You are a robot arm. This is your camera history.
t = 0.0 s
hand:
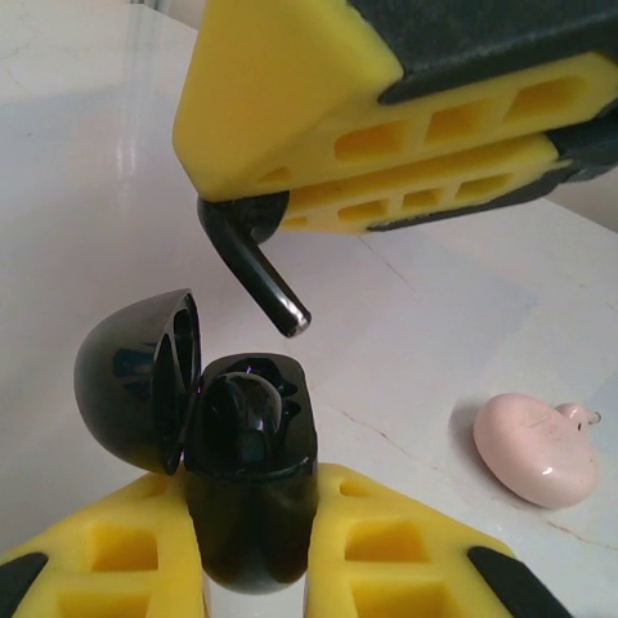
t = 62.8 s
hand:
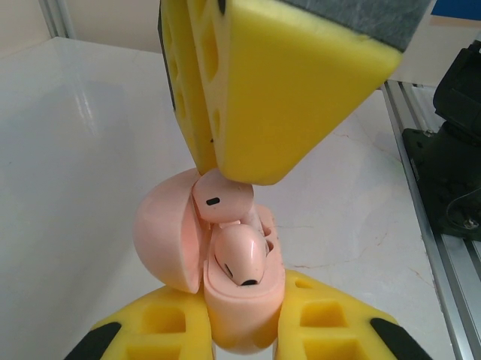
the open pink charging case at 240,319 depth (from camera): 65 millimeters.
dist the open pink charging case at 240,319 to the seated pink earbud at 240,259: 13 millimeters.
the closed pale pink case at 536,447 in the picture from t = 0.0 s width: 48 millimeters.
